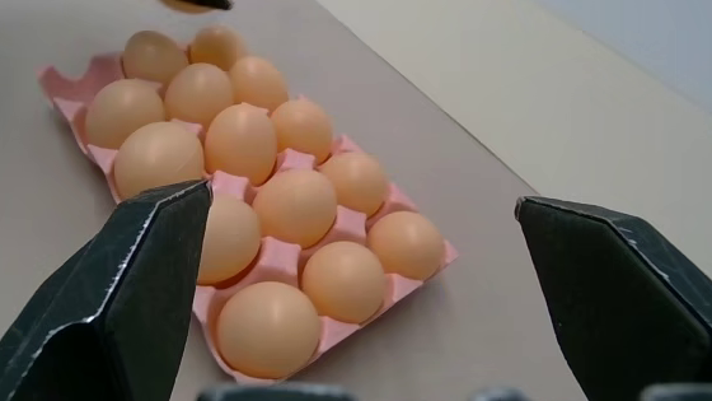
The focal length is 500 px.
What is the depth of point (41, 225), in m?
0.25
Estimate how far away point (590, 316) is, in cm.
7.8
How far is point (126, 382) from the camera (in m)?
0.06
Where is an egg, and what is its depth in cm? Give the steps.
Pixel: (268, 325)
Edge pixels: (218, 317), (318, 342)
Span in the image = sqrt((318 - 218)^2 + (342 - 317)^2) = 103 px
Actual span ≈ 4.3 cm
Distance from the camera = focal length * actual span / span in the image = 500 * 4.3 / 103 = 20.9 cm
